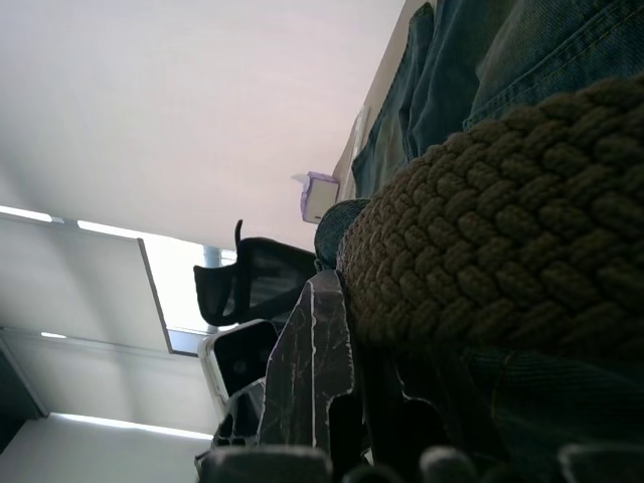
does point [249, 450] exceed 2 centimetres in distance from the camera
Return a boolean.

True

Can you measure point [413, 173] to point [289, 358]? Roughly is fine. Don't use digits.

Four centimetres.

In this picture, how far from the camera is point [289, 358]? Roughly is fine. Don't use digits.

Seven centimetres.

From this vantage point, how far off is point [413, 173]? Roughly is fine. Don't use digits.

Seven centimetres.

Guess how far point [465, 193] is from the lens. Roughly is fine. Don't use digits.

Six centimetres.

